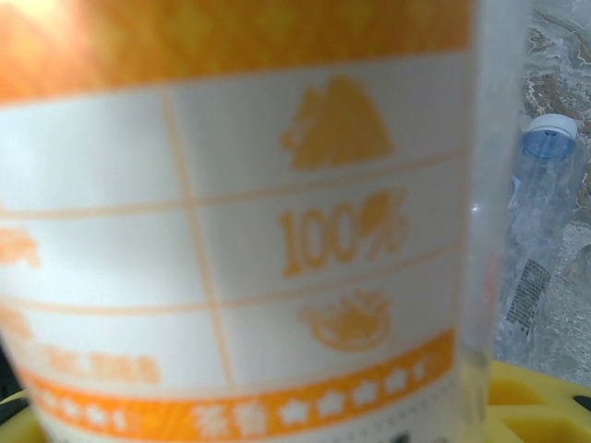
Measured from the camera, the surface at 173,260 is 5 cm away.
Measured from the camera, the surface at 78,169 is 4 cm away.
Measured from the camera, the surface at 515,379 is 7 cm away.
